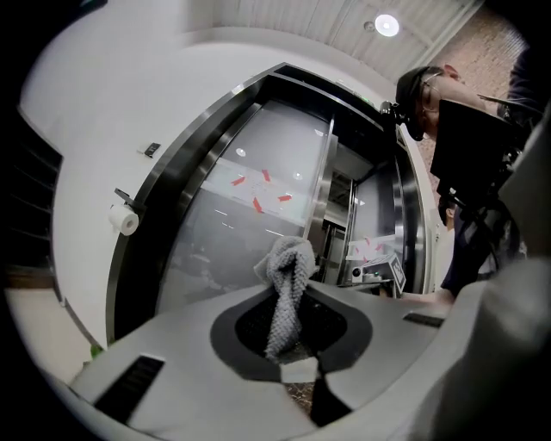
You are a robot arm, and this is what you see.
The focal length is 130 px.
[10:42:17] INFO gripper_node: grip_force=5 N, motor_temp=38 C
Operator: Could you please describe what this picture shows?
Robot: A fisheye view from a robot or gripper shows its jaws near a textured cloth, with glass panels in a dark frame behind and a person wearing glasses off to the right.
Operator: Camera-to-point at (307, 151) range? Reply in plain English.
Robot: Somewhere near 33.0in.
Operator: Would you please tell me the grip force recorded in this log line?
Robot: The recorded grip force is 5 N.
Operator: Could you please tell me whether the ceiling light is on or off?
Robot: It is on.
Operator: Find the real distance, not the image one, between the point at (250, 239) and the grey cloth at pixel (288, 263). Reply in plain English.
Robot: I get 22.3in.
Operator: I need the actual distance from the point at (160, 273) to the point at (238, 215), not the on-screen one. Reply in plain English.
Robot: About 20.8in.
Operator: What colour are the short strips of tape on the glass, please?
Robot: Red
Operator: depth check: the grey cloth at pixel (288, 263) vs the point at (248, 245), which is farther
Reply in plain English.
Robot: The point at (248, 245) is further.
